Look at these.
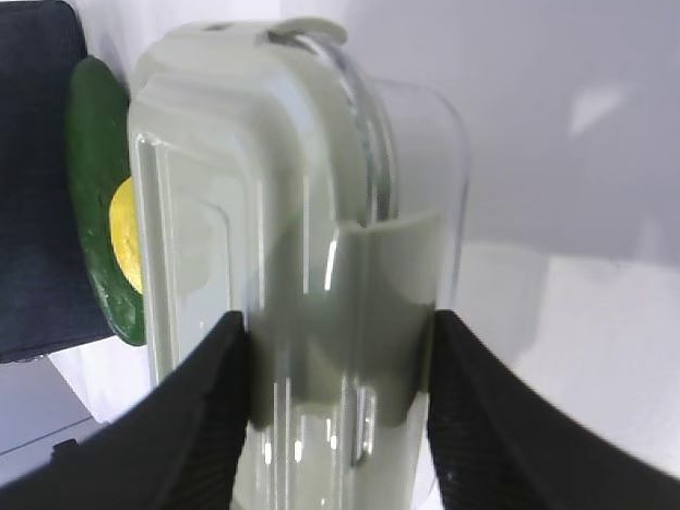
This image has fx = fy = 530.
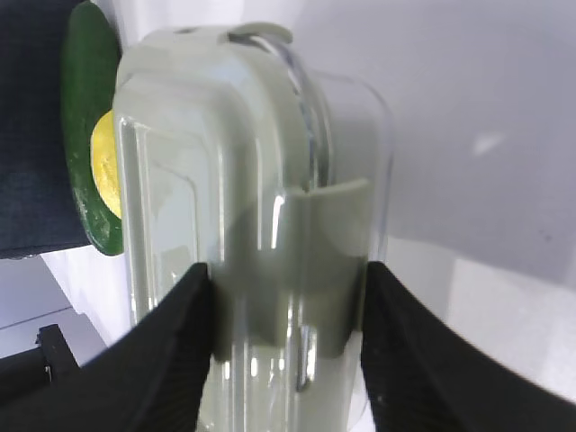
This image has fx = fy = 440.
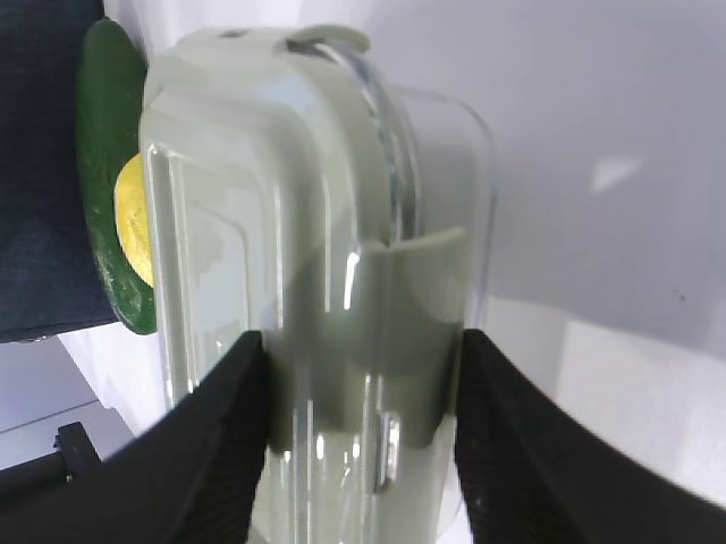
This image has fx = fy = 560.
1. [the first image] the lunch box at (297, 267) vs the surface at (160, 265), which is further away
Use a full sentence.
Depth comparison of the lunch box at (297, 267) and the surface at (160, 265): the farther is the surface at (160, 265).
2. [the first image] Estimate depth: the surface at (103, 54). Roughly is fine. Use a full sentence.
By my estimate, the surface at (103, 54) is 341 millimetres from the camera.
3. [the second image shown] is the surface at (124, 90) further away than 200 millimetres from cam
no
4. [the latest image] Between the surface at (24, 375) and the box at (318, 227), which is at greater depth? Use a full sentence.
Of the surface at (24, 375) and the box at (318, 227), the one farther from the camera is the surface at (24, 375).
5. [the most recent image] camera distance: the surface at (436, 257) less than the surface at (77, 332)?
yes
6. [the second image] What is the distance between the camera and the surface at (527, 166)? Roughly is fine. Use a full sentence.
From the lens, the surface at (527, 166) is about 107 millimetres away.
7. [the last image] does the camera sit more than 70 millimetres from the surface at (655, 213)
yes
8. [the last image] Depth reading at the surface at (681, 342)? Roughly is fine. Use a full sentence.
The surface at (681, 342) appears at a camera distance of 109 millimetres.
